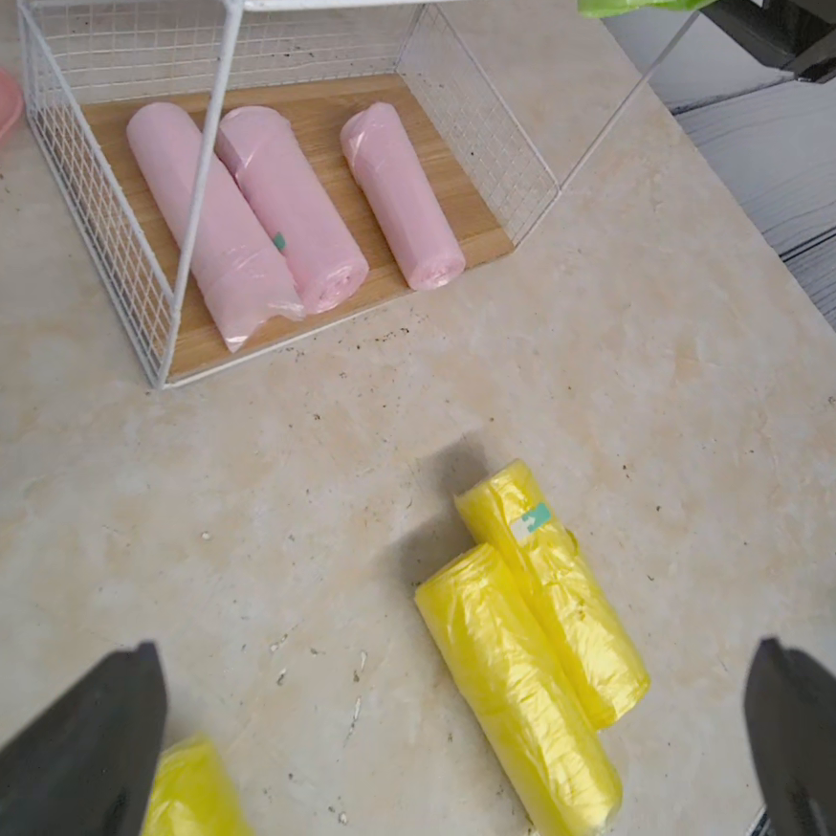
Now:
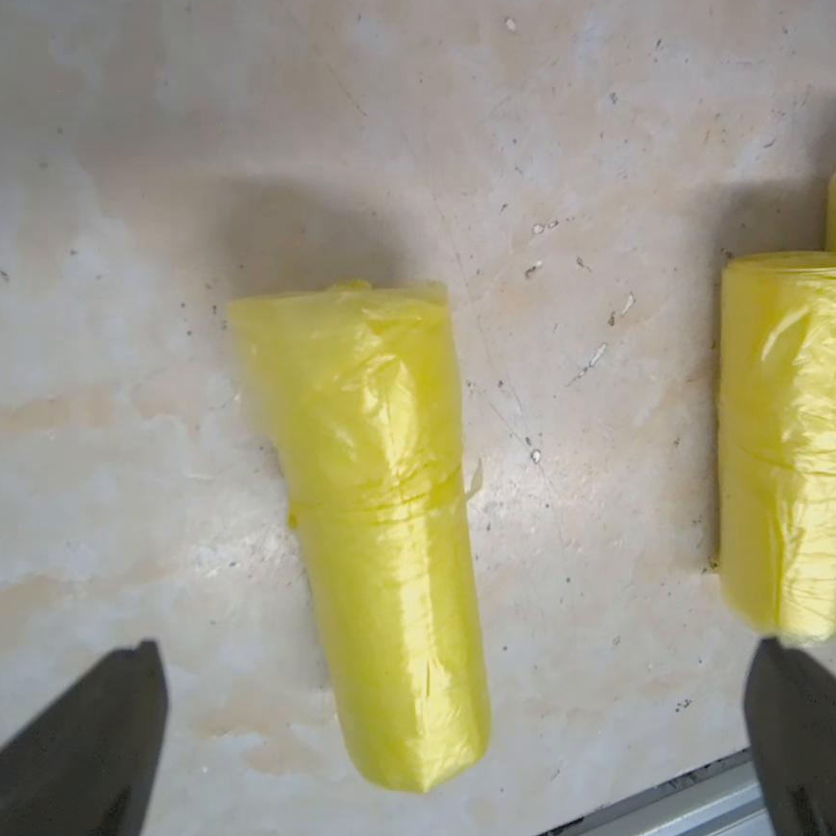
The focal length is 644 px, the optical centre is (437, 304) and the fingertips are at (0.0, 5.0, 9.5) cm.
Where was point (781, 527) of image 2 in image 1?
[528, 755]
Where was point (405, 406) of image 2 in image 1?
[188, 832]
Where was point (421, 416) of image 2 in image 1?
[205, 832]
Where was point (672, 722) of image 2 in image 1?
out of view
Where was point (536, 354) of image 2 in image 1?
[309, 737]
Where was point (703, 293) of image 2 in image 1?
[413, 619]
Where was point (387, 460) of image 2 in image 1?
out of view
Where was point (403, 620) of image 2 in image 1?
out of view
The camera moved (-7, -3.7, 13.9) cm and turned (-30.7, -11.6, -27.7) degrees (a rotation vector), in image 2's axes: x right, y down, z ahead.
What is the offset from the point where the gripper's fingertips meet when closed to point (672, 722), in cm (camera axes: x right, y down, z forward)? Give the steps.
Match in image 1: out of view, so can't triangulate
Depth ≈ 28.5 cm
Right of the camera ≈ 10.3 cm
Down from the camera ≈ 17.3 cm
Offset = (right, down, depth) - fingertips = (10.3, 17.3, 28.5) - (0.0, 5.0, 9.5) = (10.3, 12.3, 19.0) cm
Between the fingers? no
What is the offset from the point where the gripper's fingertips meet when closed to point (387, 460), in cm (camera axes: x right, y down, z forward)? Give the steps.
Match in image 1: out of view, so can't triangulate
Depth ≈ 16.9 cm
Right of the camera ≈ -1.3 cm
Down from the camera ≈ 3.8 cm
Offset = (right, down, depth) - fingertips = (-1.3, 3.8, 16.9) - (0.0, 5.0, 9.5) = (-1.3, -1.2, 7.4) cm
Between the fingers? no
